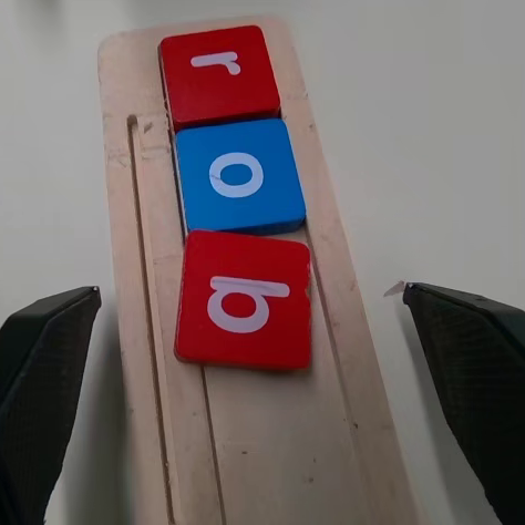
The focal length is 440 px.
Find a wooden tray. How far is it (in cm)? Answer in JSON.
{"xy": [234, 446], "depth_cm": 10.4}
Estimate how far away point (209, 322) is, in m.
0.108
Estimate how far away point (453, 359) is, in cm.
8.3
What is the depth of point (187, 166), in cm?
12.6
